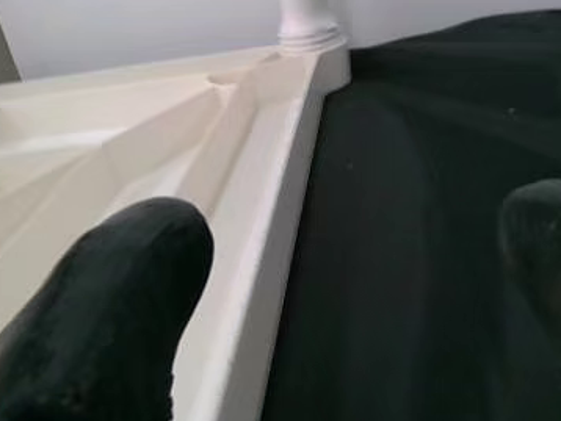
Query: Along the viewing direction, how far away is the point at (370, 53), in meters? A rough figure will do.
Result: Approx. 0.56m
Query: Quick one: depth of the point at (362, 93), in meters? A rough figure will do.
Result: Approx. 0.49m
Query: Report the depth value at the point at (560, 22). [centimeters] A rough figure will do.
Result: Approx. 52cm
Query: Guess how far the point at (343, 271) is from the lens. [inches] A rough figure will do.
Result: Approx. 11in
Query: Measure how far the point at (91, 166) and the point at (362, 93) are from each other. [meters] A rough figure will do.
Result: Approx. 0.22m
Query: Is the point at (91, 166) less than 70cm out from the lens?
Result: Yep
